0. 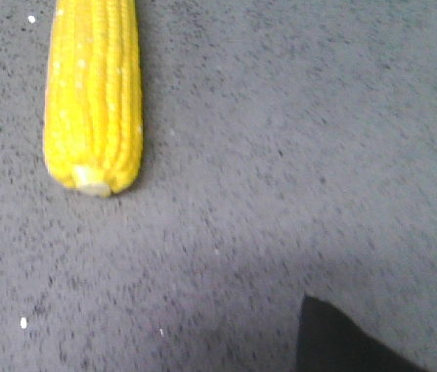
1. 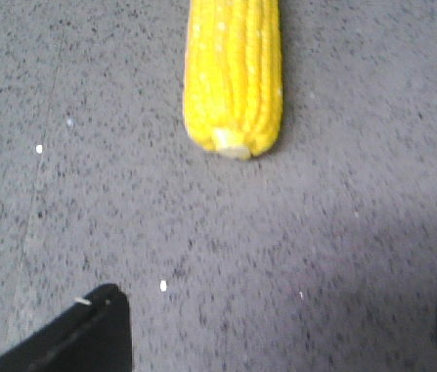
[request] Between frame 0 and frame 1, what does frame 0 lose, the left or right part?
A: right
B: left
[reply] B: left
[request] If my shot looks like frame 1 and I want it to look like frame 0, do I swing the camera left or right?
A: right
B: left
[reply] A: right
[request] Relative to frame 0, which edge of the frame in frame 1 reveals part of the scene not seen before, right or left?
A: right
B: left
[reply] B: left
